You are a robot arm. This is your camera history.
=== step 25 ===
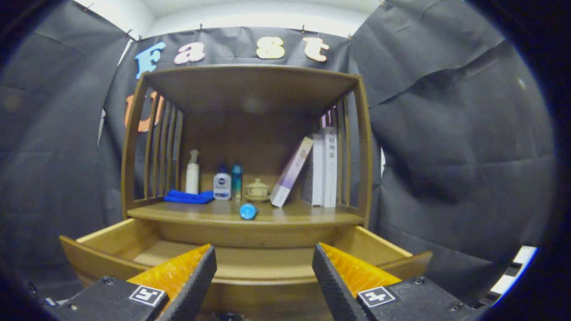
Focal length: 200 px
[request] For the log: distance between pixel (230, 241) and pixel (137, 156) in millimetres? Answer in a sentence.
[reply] A straight line from pixel (230, 241) to pixel (137, 156) would be 909 millimetres long.
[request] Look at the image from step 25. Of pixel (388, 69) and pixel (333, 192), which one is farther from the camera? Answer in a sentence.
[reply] Of pixel (333, 192) and pixel (388, 69), the more remote from the camera is pixel (388, 69).
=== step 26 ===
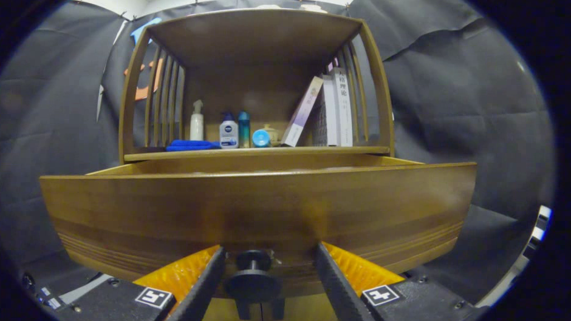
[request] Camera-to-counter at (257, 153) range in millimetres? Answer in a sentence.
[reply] From the viewpoint of this photo, the counter at (257, 153) is 324 millimetres away.
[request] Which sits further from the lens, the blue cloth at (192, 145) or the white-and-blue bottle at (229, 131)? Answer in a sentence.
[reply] Comparing the white-and-blue bottle at (229, 131) with the blue cloth at (192, 145), the object at greater depth is the white-and-blue bottle.
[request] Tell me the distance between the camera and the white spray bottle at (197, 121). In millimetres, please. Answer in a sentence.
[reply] Along the camera's viewing axis, the white spray bottle at (197, 121) is 593 millimetres out.
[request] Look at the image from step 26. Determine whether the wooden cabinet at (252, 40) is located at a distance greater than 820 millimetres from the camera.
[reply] no
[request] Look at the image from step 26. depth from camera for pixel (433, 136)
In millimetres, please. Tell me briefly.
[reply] In camera coordinates, pixel (433, 136) has a depth of 662 millimetres.
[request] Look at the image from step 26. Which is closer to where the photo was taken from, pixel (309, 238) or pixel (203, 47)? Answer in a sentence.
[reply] Between pixel (309, 238) and pixel (203, 47), the lens is nearest to pixel (309, 238).
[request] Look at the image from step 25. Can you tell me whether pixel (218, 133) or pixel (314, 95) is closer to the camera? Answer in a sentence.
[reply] Comparing how far pixel (218, 133) and pixel (314, 95) are from the camera, the nearer is pixel (314, 95).
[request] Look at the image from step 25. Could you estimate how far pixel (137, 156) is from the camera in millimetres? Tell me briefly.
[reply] The depth of pixel (137, 156) is 898 millimetres.
